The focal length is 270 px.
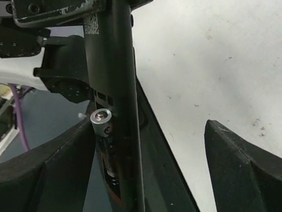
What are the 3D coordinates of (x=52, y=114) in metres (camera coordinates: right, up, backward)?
(-0.208, -0.019, -0.648)

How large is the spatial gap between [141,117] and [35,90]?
0.433 meters

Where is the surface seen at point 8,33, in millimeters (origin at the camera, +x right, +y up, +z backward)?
(-130, 72, -267)

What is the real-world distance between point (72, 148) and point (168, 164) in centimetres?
28.6

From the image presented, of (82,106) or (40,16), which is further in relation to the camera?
(82,106)

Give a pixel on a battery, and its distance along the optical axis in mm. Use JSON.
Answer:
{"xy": [102, 123], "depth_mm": 121}

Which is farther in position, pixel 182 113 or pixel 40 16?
pixel 182 113

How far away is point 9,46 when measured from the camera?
0.933ft

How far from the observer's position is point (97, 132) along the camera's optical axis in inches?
4.97

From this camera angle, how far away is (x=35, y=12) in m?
0.153

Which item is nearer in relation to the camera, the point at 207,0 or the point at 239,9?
the point at 239,9

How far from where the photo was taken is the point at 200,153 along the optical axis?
0.350 metres

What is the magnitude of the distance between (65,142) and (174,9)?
0.408 m

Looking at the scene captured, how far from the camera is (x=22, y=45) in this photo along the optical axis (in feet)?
0.933

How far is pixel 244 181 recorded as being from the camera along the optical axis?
8.7 centimetres

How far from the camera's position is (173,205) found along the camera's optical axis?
0.356 metres

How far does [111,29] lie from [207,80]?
286mm

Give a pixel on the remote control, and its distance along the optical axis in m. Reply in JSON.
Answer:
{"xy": [111, 31], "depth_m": 0.108}

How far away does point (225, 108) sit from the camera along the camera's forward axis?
1.123 ft
